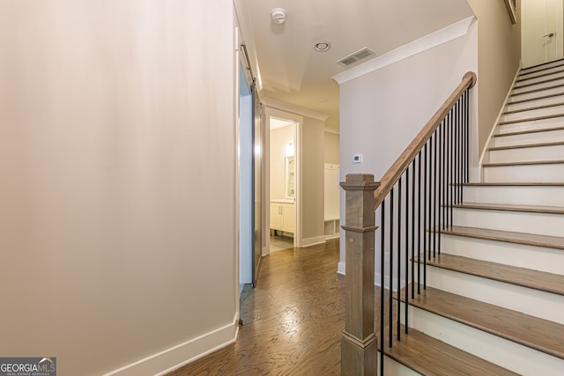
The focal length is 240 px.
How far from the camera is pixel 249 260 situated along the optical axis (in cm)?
291

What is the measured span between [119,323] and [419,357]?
1.61 m

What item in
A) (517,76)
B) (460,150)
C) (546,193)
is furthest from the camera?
(517,76)

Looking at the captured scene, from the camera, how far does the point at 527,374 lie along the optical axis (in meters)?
1.10

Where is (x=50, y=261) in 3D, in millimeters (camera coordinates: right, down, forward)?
(-1109, 355, 1166)

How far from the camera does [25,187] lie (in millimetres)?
1101

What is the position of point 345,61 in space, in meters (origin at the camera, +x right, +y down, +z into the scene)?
(0.77, -1.53, 2.93)

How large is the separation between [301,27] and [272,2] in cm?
40

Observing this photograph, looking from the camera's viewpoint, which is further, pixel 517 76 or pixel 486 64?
pixel 517 76

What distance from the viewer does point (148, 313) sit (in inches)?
57.5

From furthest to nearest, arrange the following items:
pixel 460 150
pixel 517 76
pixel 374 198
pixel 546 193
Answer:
1. pixel 517 76
2. pixel 460 150
3. pixel 546 193
4. pixel 374 198

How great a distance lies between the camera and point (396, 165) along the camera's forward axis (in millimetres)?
1321

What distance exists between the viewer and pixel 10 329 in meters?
1.07

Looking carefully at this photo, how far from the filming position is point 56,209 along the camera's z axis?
3.88ft

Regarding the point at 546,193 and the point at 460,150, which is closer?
the point at 546,193

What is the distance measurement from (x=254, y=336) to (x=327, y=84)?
3.31 meters

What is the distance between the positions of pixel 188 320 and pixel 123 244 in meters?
0.66

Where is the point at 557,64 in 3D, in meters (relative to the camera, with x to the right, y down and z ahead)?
(4.01, -1.80, 3.54)

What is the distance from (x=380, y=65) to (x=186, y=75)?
233cm

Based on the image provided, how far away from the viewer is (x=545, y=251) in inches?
56.3

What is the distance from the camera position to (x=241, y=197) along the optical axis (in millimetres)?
3049

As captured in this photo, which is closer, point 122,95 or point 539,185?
point 122,95

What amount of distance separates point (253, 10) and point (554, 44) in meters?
5.51
